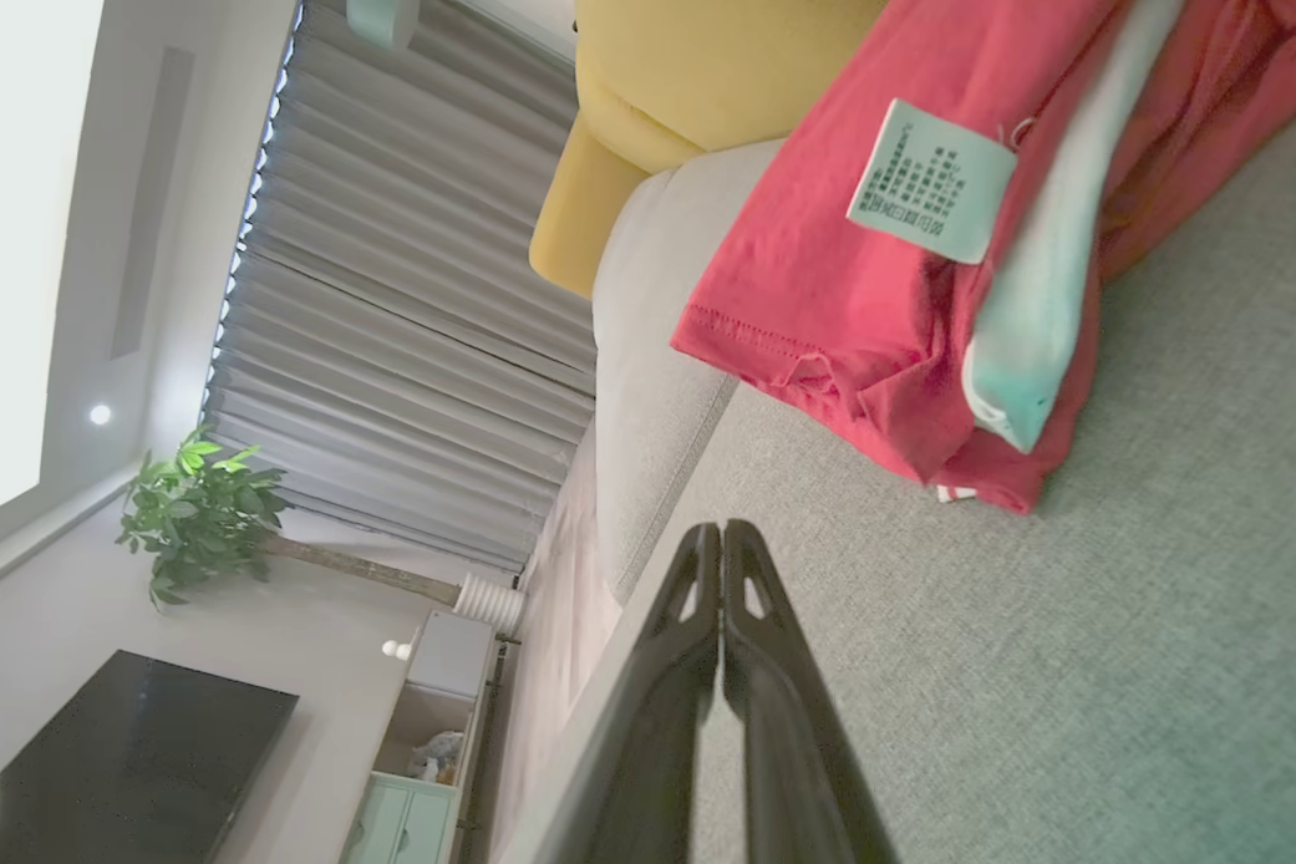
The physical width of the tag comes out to 0.032 metres.
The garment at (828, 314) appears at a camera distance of 0.190 metres.
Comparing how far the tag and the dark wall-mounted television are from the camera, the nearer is the tag.
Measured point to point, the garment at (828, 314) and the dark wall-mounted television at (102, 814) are 2.885 metres apart.
